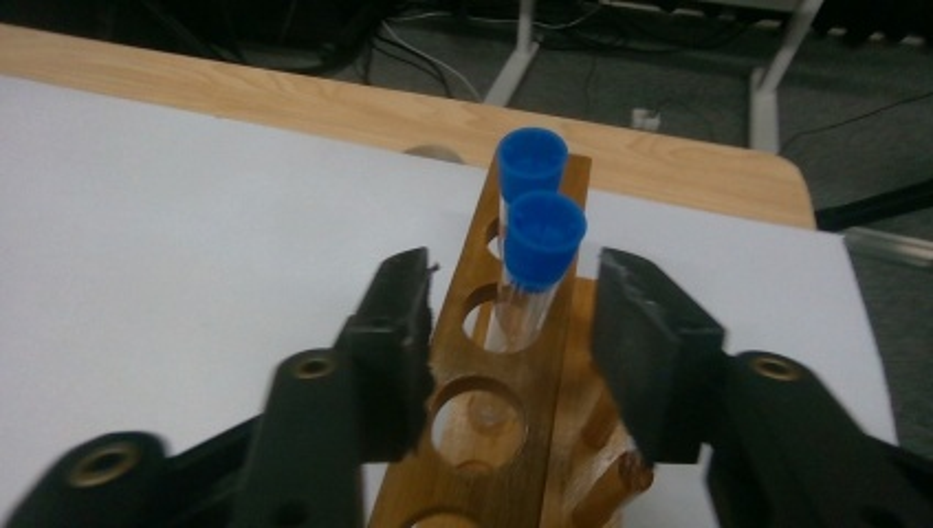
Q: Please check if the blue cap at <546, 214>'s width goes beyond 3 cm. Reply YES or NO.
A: NO.
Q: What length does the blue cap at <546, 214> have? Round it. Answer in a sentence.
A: The longest side of the blue cap at <546, 214> is approximately 2 cm.
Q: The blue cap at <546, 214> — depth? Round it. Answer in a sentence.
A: From the lens, the blue cap at <546, 214> is about 10 cm away.
